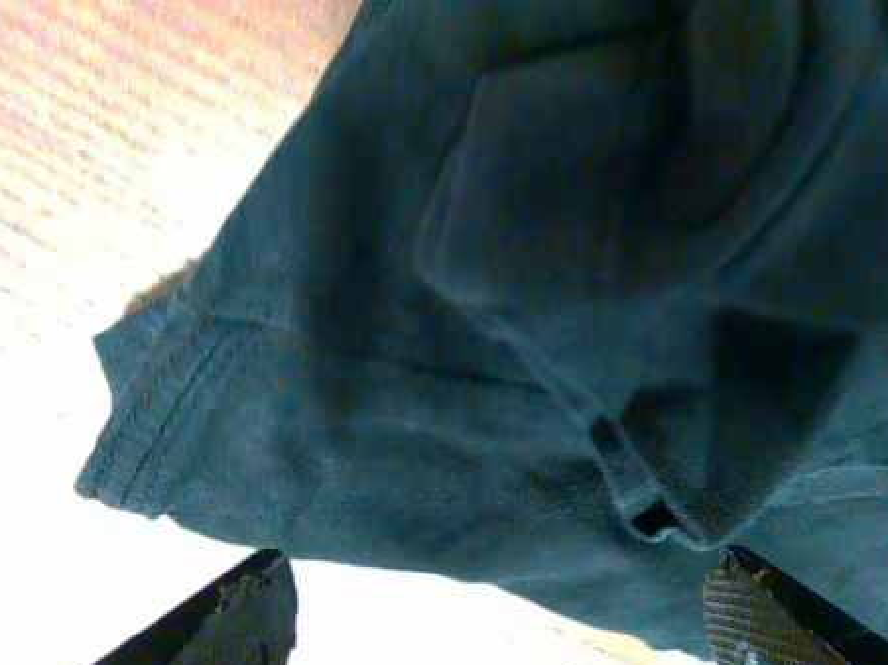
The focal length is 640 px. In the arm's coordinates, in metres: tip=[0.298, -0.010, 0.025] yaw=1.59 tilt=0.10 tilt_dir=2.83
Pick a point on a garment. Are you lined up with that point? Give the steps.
Garment: at (652, 292)
Where the gripper would land: (491, 461)
Offset right in the picture ~ 0.029 m
Offset up in the picture ~ 0.035 m
Picture right, in the arm's axes = (cos(yaw), sin(yaw)) = (cos(1.59), sin(1.59)) = (-0.019, 1.000)
Picture up, in the arm's axes = (-sin(yaw), cos(yaw)) = (-1.000, -0.019)
Move = offset right * picture right + offset up * picture up = 0.029 * (-0.019, 1.000) + 0.035 * (-1.000, -0.019) = (-0.036, 0.028) m
Goal = tip + move = (0.298, -0.010) + (-0.036, 0.028) = (0.262, 0.018) m
Distance to move = sqrt((-0.036)**2 + 0.028**2) = 0.046 m
Lined up (within 0.02 m)? 0.046 >= 0.02, so no
